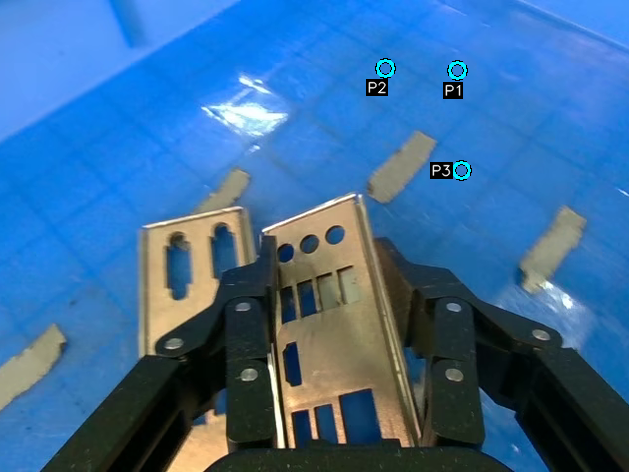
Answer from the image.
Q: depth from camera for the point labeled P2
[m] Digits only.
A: 0.306
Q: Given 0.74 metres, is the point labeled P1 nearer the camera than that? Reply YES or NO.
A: YES
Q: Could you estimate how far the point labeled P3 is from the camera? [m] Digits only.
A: 0.264
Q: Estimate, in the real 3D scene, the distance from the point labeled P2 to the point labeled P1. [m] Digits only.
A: 0.050
